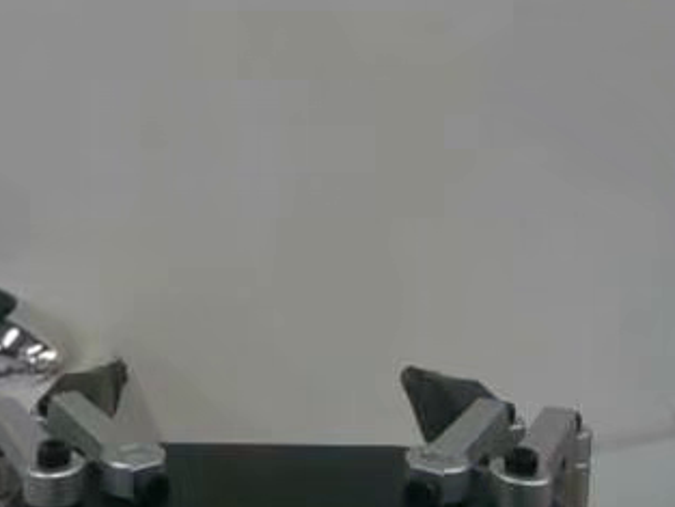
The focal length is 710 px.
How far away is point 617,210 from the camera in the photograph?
68.4 centimetres

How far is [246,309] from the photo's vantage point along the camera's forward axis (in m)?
0.709

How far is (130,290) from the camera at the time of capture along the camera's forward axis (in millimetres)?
710

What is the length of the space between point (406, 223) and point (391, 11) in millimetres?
198

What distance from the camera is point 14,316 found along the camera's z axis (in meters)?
0.671

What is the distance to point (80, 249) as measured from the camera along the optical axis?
705 mm

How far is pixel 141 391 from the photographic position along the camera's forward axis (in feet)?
2.380

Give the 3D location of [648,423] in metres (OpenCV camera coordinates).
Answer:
(0.284, 0.157, 0.715)

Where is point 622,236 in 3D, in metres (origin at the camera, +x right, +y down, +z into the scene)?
(0.255, -0.017, 0.688)

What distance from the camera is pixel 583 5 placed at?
0.658 meters

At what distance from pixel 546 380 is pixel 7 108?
59.5 cm

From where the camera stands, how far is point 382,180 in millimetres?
686

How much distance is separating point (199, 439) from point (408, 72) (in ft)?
1.376

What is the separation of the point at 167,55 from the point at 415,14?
9.42 inches

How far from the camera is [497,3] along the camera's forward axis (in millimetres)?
660

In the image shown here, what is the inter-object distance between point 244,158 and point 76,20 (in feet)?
0.720

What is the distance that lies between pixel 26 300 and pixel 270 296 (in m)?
0.258

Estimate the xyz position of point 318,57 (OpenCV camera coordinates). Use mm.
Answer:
(-20, -186, 670)
